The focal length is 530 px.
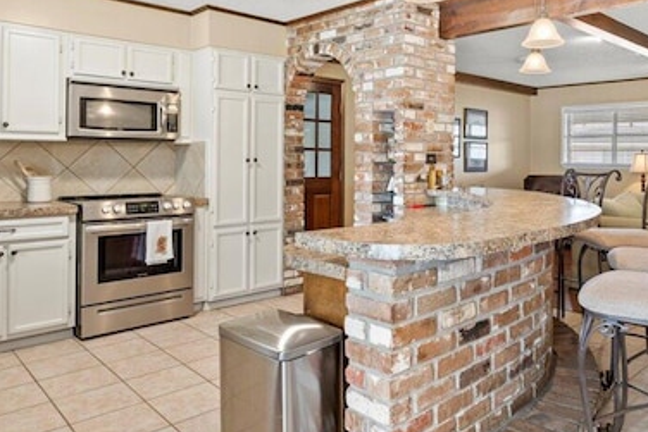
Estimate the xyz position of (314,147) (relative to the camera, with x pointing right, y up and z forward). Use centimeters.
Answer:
(-8, 75, 571)

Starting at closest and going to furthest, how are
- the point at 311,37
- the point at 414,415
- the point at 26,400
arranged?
the point at 414,415 < the point at 26,400 < the point at 311,37

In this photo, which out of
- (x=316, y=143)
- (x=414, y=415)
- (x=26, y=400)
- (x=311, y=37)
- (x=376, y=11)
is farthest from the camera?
(x=316, y=143)

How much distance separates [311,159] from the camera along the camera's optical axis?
571 cm

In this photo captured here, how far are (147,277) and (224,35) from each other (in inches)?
79.0

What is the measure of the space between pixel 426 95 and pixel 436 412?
99.7 inches

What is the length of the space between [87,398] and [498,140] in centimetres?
672

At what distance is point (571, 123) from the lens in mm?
8086

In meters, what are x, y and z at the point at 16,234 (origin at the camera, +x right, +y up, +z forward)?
(-1.95, -0.10, 3.85)

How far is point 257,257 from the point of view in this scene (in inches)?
191

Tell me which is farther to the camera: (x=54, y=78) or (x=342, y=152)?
(x=342, y=152)

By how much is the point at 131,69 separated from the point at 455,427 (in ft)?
12.1

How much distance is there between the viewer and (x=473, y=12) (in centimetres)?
360

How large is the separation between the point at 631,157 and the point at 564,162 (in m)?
1.06

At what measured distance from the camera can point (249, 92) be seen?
15.1 feet

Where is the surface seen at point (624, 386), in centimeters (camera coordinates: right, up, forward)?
(121, -68, 206)

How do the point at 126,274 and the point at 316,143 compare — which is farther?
the point at 316,143

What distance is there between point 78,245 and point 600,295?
11.5 feet

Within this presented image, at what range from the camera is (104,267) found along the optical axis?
13.5 ft

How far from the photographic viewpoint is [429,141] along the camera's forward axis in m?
3.78

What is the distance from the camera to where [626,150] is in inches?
294

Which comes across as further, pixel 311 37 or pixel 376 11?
pixel 311 37

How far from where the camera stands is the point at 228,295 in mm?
4737
